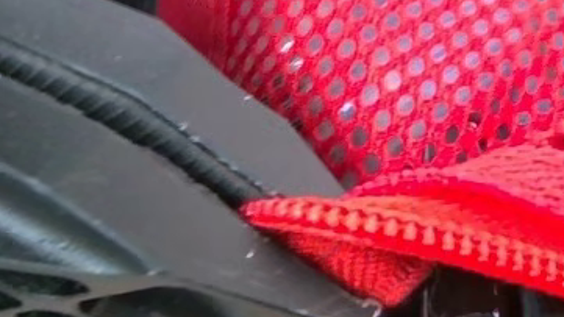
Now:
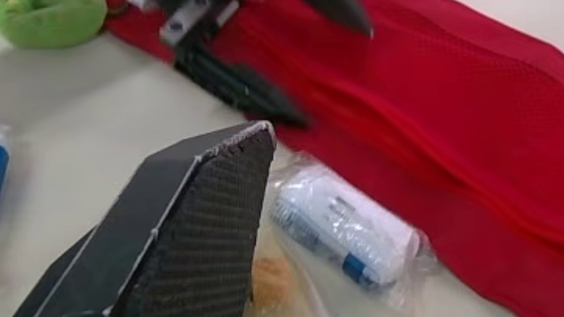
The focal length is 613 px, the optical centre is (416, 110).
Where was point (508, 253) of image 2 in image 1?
out of view
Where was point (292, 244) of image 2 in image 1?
out of view
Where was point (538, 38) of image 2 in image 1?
out of view
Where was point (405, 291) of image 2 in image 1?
out of view
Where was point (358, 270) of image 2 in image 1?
out of view
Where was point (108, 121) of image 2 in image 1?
out of view
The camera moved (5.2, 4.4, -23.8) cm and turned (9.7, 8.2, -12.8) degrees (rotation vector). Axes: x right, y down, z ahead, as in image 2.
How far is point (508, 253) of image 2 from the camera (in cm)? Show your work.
Same point in image 1: out of view, so can't triangulate
Estimated depth ≈ 26.4 cm
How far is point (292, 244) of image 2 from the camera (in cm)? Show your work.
Same point in image 1: out of view, so can't triangulate
Estimated depth ≈ 26.0 cm
